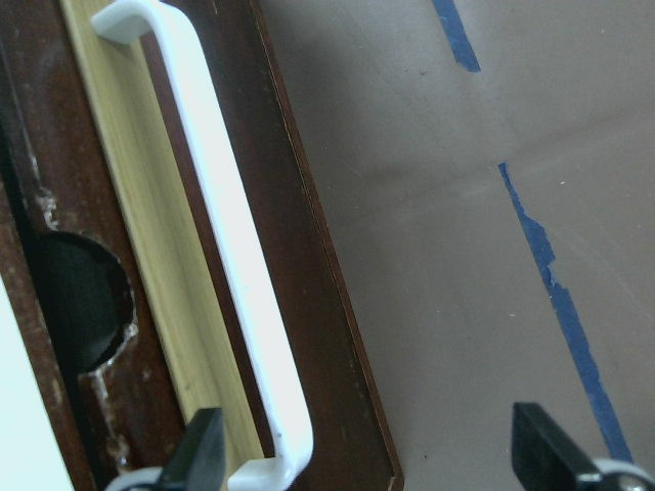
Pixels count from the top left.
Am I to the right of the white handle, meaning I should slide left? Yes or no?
Yes.
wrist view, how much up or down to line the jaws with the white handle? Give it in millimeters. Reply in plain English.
Looking through the wrist camera, the vertical separation between the gripper's forward line and the white handle is 131 millimeters up.
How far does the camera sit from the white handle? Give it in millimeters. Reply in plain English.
The camera depth at the white handle is 155 millimeters.
